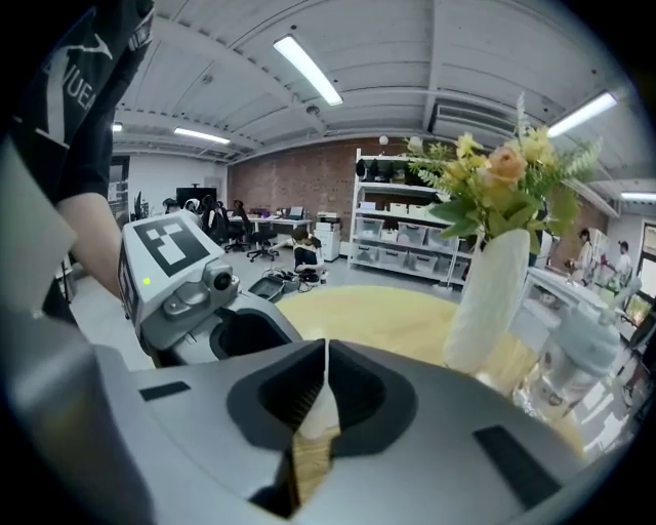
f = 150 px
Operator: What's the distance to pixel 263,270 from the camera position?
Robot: About 2.50 meters
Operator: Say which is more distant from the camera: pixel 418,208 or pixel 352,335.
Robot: Pixel 418,208
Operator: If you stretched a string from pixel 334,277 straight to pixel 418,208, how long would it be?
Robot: About 1.67 meters
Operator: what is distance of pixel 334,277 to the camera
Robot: About 2.41 meters
